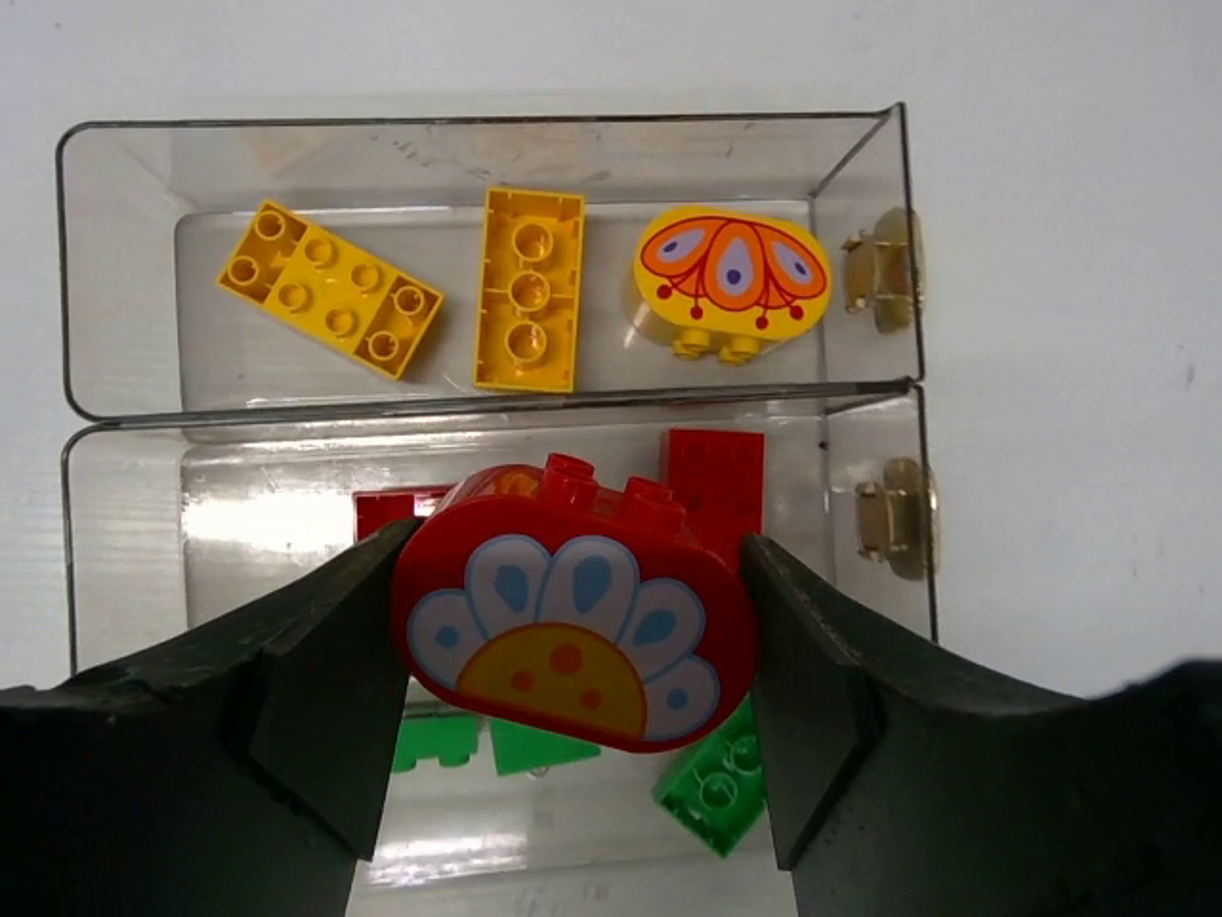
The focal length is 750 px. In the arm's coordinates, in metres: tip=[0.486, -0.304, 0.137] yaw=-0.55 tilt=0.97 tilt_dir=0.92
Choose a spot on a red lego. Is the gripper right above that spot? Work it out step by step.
Red lego: pixel (562, 606)
Where the gripper would land: (580, 549)
Gap right in the picture ~ -0.006 m
Gap up in the picture ~ -0.009 m
Picture right, in the arm's axes = (cos(yaw), sin(yaw)) = (cos(-0.55), sin(-0.55)) = (0.853, -0.523)
Picture up, in the arm's axes = (-sin(yaw), cos(yaw)) = (0.523, 0.853)
Move = gap right * picture right + gap up * picture up = -0.006 * (0.853, -0.523) + (-0.009) * (0.523, 0.853) = (-0.010, -0.005) m
Goal = tip + move = (0.486, -0.304) + (-0.010, -0.005) = (0.476, -0.309) m
Length of the move = sqrt((-0.010)**2 + (-0.005)**2) = 0.011 m
Lined up (within 0.02 m)? 0.011 < 0.02, so yes
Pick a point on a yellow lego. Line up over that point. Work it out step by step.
Yellow lego: pixel (294, 268)
Where the gripper would land: (580, 549)
Gap right in the picture ~ -0.081 m
Gap up in the picture ~ 0.085 m
Picture right, in the arm's axes = (cos(yaw), sin(yaw)) = (cos(-0.55), sin(-0.55)) = (0.853, -0.523)
Picture up, in the arm's axes = (-sin(yaw), cos(yaw)) = (0.523, 0.853)
Move = gap right * picture right + gap up * picture up = -0.081 * (0.853, -0.523) + 0.085 * (0.523, 0.853) = (-0.025, 0.115) m
Goal = tip + move = (0.486, -0.304) + (-0.025, 0.115) = (0.461, -0.189) m
Length of the move = sqrt((-0.025)**2 + 0.115**2) = 0.118 m
Lined up before the move (within 0.02 m)? 0.118 >= 0.02, so no
